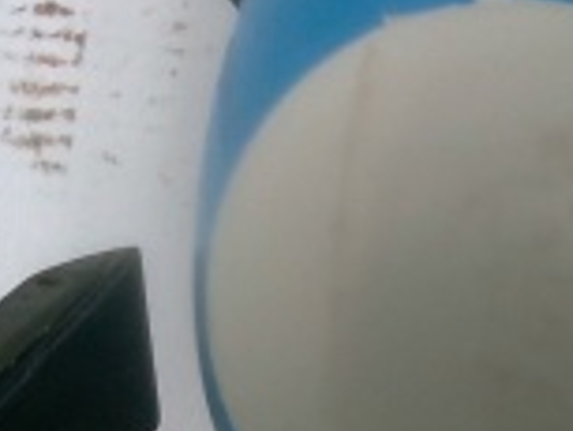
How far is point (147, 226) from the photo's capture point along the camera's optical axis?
0.363m

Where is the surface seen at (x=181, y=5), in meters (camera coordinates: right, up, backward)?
(-0.043, 0.089, -0.357)

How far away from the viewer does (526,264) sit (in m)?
0.069

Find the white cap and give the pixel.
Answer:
(511,346)

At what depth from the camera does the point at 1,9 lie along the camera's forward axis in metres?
0.369

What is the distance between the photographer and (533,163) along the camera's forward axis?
70 millimetres

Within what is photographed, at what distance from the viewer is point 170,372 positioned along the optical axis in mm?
365

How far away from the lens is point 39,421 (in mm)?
78

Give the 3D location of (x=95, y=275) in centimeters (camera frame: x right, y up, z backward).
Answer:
(-2.1, -0.7, -9.4)

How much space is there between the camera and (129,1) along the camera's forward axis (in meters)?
0.360

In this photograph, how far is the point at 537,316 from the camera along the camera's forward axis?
0.225 ft
